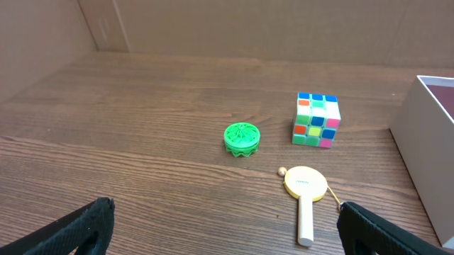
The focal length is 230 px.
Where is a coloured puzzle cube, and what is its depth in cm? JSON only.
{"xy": [317, 116], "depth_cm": 30.5}
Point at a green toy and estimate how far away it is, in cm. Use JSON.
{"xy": [242, 134], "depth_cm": 33.2}
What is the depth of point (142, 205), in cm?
27.3
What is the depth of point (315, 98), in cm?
33.4
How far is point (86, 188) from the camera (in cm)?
29.6
